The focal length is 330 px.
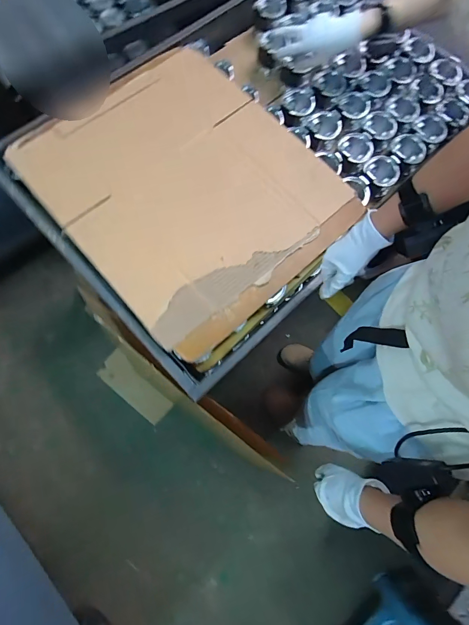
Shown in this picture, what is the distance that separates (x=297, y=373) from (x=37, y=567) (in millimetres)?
1118

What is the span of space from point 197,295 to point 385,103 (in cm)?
72.7

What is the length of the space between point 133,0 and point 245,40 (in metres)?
0.941

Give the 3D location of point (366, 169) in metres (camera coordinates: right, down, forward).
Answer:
(0.320, -0.347, 0.813)

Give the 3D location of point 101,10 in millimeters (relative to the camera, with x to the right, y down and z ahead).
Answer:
(-586, -1331, 1471)

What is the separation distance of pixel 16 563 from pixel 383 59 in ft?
6.167

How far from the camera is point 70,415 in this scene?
129.9 centimetres

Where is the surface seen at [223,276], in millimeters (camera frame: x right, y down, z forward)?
(-23, -72, 667)

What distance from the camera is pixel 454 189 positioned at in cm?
43.9

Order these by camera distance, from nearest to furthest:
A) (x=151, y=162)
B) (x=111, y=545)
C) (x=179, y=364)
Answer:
(x=179, y=364)
(x=151, y=162)
(x=111, y=545)

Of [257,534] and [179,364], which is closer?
[179,364]

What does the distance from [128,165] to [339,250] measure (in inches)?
20.26

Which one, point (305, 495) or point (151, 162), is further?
point (305, 495)

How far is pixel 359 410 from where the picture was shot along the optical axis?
52.3cm

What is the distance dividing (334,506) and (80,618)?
0.992 metres

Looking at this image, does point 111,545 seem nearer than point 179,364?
No

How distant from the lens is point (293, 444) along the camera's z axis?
1235mm

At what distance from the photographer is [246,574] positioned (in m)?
1.121

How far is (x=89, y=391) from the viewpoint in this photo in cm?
134.9

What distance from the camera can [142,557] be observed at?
43.89 inches

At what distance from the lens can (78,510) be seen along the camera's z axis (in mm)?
1154

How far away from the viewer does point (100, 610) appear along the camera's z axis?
101.7 cm

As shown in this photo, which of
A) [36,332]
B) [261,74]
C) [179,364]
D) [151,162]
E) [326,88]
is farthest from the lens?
[36,332]
